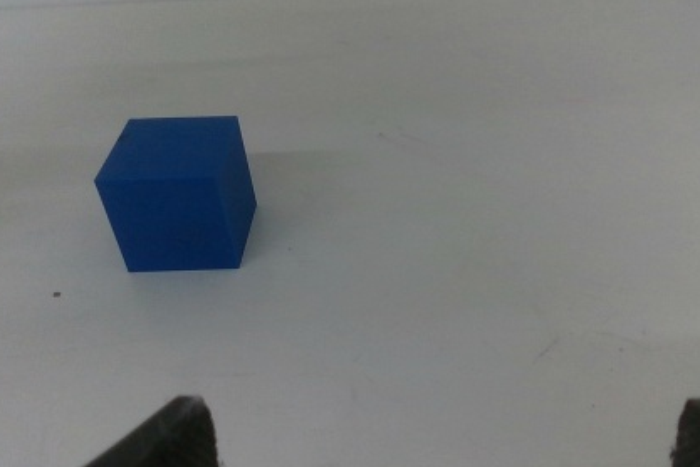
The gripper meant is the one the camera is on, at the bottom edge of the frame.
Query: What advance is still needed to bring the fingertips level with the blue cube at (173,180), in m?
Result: 0.203
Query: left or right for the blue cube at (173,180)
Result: left
